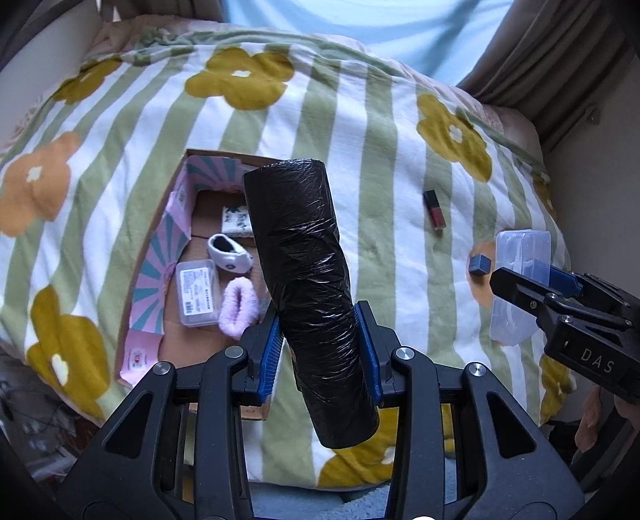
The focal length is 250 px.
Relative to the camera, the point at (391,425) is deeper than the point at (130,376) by 3.6 inches.
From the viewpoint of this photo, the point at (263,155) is 16.6 inches away.
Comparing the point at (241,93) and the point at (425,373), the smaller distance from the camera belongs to the point at (425,373).
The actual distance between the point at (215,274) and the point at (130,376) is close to 7.2 inches.
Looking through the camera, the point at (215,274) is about 12.5 inches away.
